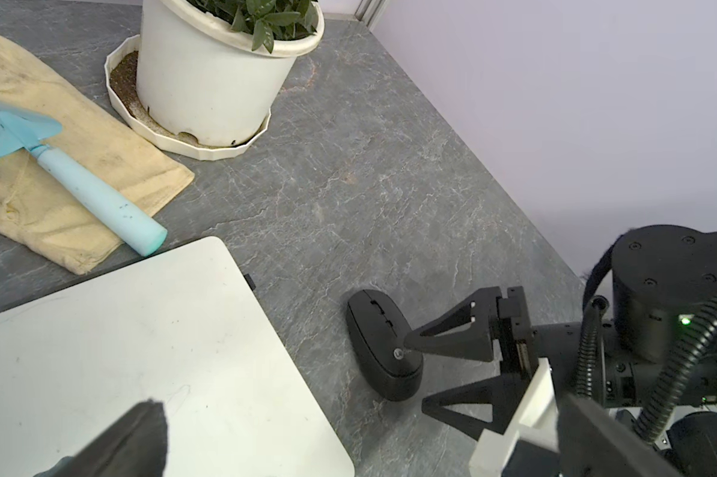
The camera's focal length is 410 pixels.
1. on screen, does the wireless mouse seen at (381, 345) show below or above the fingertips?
above
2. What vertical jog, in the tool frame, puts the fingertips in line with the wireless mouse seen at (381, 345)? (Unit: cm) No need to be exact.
18 down
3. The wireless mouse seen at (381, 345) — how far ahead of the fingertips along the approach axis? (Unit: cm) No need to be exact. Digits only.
20
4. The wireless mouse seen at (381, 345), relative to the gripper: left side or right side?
right
